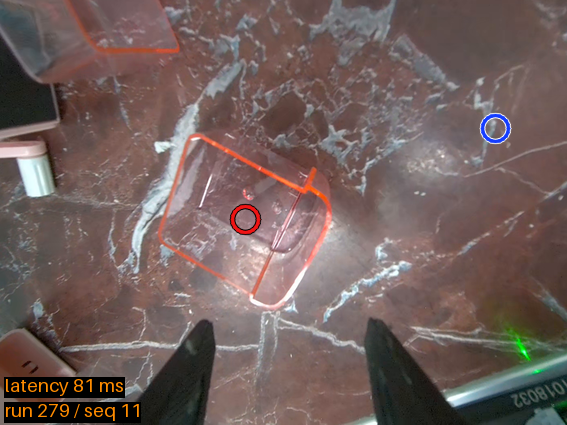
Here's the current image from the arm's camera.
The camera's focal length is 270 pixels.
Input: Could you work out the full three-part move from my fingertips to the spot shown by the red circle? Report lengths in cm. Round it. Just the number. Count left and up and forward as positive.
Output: [2, 1, 6]
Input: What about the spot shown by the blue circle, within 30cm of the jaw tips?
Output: Yes
